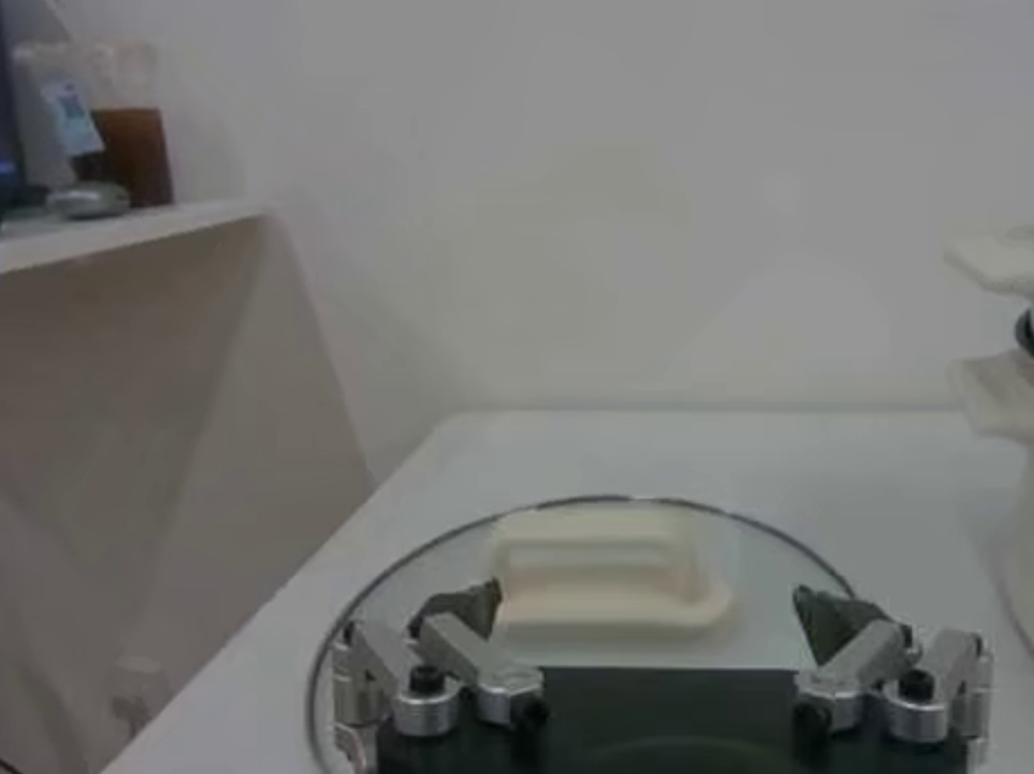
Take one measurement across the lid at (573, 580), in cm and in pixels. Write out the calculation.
True size ≈ 28.3 cm
Edge pixels: (381, 576), (850, 587)
Size in pixels = √((850 − 381)² + (587 − 576)²) = 469 px
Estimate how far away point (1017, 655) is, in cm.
35.4
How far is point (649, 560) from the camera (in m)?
0.361
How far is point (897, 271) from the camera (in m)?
0.607
